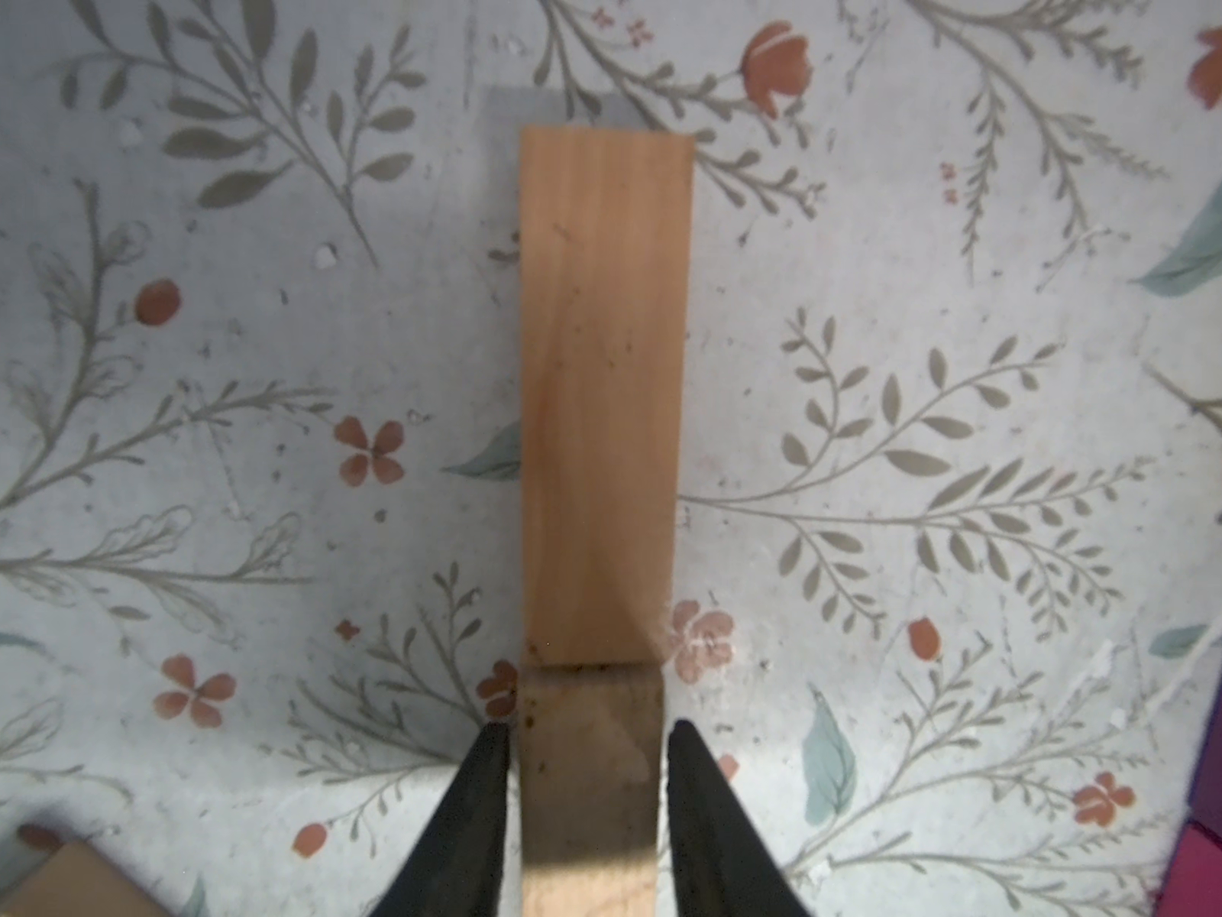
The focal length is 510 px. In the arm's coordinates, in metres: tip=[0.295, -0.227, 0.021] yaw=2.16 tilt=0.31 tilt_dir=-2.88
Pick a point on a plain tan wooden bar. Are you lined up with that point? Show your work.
Plain tan wooden bar: at (589, 801)
Where the gripper would land: (584, 747)
Gap right in the picture ≈ 0.000 m
Gap up in the picture ≈ -0.001 m
Picture right, in the arm's axes = (cos(yaw), sin(yaw)) = (cos(2.16), sin(2.16)) = (-0.556, 0.831)
Picture up, in the arm's axes = (-sin(yaw), cos(yaw)) = (-0.831, -0.556)
Move = gap right × picture right + gap up × picture up = 0.000 × (-0.556, 0.831) + (-0.001) × (-0.831, -0.556) = (0.001, 0.001) m
Target = tip + move = (0.295, -0.227) + (0.001, 0.001) = (0.296, -0.226) m
Distance to move = √(0.001² + 0.001²) = 0.001 m
Lined up (within 0.02 m)? 0.001 < 0.02, so yes
